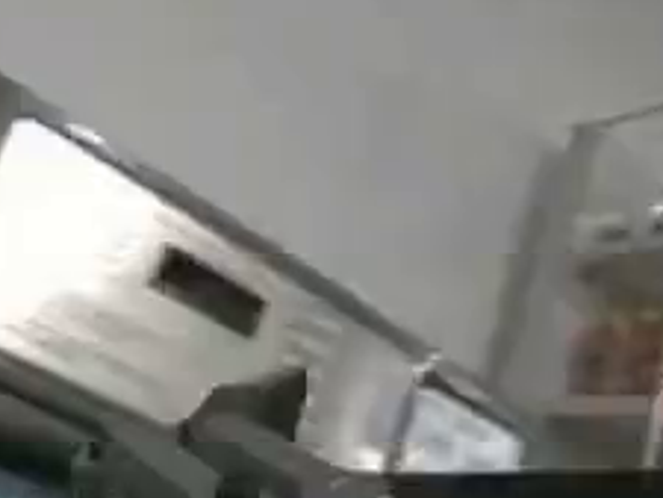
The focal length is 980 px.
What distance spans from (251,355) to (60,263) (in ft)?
0.385

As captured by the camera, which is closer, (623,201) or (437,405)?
(437,405)

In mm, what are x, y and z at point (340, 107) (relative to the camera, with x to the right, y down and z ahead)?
(19, -242, 1673)

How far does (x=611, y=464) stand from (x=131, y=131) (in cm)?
98.3

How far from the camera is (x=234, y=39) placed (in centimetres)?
155.1

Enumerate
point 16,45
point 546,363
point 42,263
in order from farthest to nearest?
point 546,363
point 16,45
point 42,263

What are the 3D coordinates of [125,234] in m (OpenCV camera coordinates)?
(-0.107, -0.009, 0.544)

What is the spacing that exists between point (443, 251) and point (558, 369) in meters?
0.329

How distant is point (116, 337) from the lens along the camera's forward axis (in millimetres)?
533

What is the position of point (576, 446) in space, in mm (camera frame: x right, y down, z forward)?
(447, 357, 1766)

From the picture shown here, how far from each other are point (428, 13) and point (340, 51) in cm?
24.9

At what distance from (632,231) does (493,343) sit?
360 mm

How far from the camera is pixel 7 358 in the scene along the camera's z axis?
1.641 ft

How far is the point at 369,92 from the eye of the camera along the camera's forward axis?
1715 mm

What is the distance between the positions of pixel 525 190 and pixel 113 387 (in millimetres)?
1534

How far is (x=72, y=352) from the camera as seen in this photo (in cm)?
51.9

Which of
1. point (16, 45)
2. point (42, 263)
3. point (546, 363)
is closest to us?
point (42, 263)

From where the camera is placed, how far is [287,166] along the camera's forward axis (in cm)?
159.3

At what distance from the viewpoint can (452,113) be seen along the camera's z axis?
184.2cm

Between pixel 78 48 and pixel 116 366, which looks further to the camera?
pixel 78 48

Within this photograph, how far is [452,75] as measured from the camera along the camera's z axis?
185.4cm

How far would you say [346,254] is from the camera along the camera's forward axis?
165.1cm

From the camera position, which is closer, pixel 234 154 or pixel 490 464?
pixel 490 464
